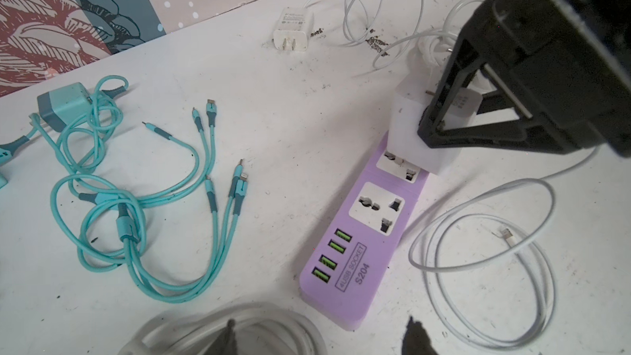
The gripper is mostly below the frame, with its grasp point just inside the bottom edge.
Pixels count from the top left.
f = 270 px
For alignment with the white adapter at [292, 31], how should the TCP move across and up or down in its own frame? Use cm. left 2.6, then up 9.9
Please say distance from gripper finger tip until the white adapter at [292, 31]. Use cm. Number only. 35.5
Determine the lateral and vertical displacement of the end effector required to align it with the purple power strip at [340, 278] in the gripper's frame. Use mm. right 18, then down 45
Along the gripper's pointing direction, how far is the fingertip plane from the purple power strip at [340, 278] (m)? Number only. 0.073
